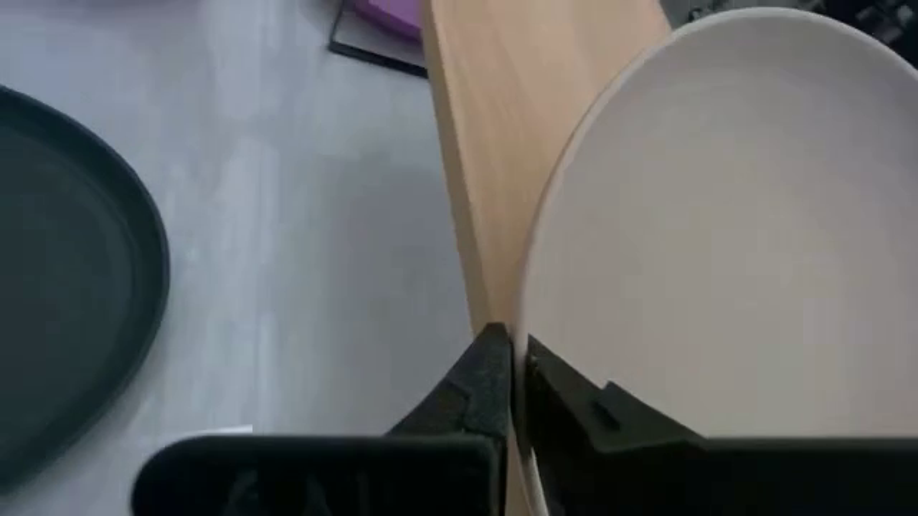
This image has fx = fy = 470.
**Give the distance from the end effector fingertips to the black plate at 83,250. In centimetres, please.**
approx. 21.1 cm

